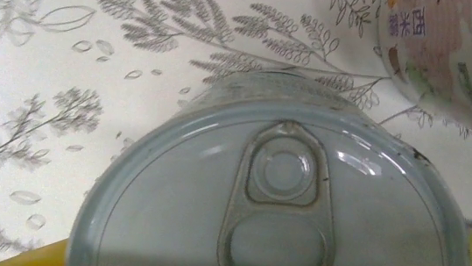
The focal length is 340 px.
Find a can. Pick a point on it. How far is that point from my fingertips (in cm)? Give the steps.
Where the fingertips would meet: at (271, 239), depth ≈ 9.4 cm
Can: at (271, 206), depth ≈ 6.5 cm
Ahead = object depth - fingertip depth = 6.5 - 9.4 = -2.9 cm
Right of the fingertips ≈ -0.1 cm
Down from the fingertips ≈ -1.7 cm
Distance = √(ahead² + right² + down²) = √((-2.9)² + (-0.1)² + (-1.7)²) = 3.4 cm
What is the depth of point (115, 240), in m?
0.06
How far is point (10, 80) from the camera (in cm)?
13.0
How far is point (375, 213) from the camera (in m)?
0.07
